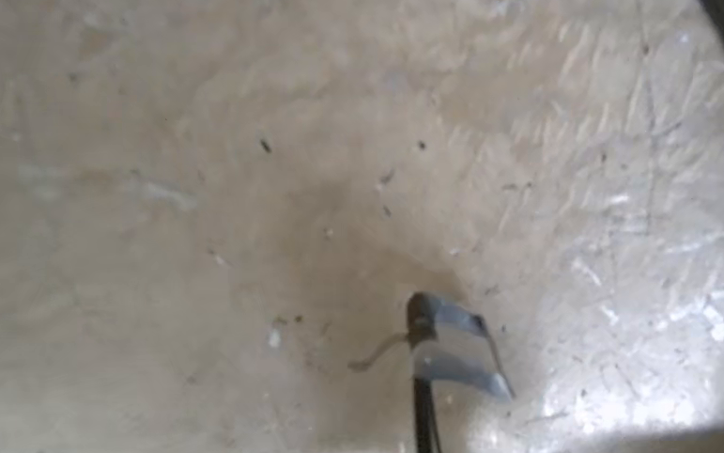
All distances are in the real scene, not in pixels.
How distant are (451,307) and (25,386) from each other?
7.1cm

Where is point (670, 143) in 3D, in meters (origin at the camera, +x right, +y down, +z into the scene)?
(0.051, -0.013, 0.099)

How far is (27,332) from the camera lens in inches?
4.59

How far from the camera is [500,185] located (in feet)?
0.34

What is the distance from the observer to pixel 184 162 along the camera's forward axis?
10.8 cm

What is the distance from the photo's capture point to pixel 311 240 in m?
0.11

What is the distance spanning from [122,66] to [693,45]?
0.283 feet

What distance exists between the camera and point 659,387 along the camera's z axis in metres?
0.11

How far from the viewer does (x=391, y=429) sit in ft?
0.38

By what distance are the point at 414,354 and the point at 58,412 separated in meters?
0.06

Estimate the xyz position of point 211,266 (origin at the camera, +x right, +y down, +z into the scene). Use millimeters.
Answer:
(-22, 7, 111)

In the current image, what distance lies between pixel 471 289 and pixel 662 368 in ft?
0.13

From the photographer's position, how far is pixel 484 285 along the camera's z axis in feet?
0.35

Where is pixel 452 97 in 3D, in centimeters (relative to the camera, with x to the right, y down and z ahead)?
(1.5, -1.9, 10.1)

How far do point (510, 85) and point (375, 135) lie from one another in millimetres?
23

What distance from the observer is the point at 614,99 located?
0.322 feet

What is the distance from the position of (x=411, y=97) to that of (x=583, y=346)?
5.0 cm

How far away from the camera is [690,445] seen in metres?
0.11
